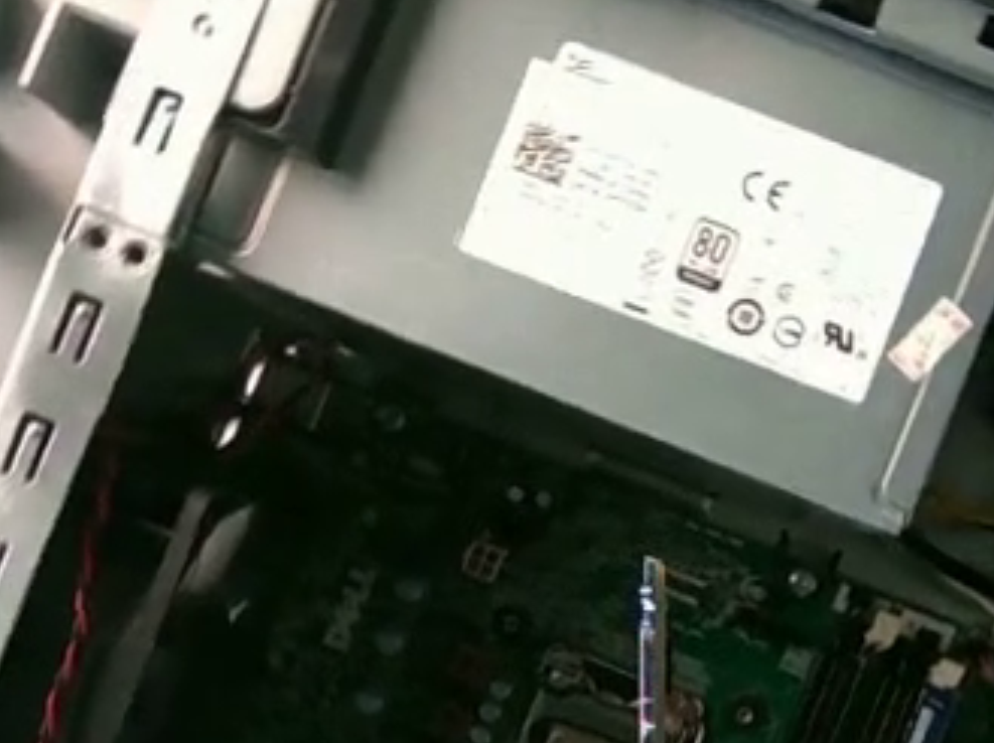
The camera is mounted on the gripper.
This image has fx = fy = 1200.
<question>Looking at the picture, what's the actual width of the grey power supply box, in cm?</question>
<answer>7.8 cm</answer>
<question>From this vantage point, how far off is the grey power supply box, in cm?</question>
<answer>21.6 cm</answer>
